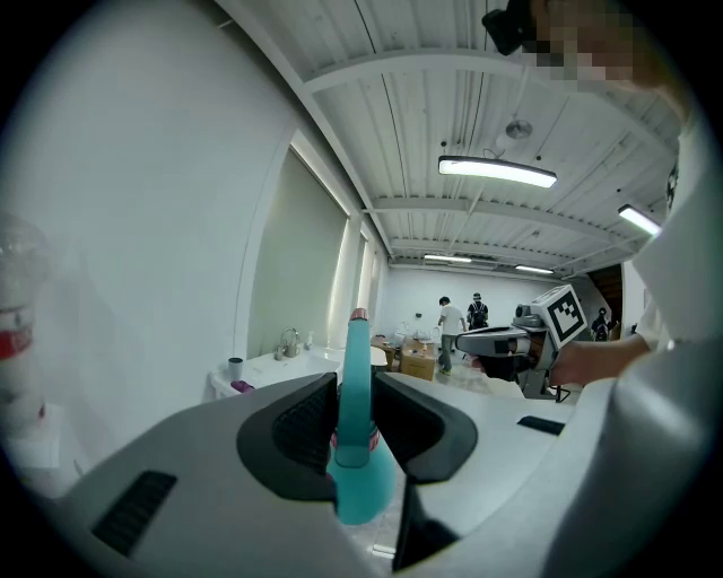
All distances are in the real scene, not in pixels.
(1) How far does pixel (282, 288) sit from pixel (225, 382)?
Solution: 0.86 m
(2) Work out which of pixel (208, 366) and pixel (418, 353) is closer to the camera.
Solution: pixel (208, 366)
(3) how far pixel (418, 353) from pixel (511, 286)
Solution: 3.71 m
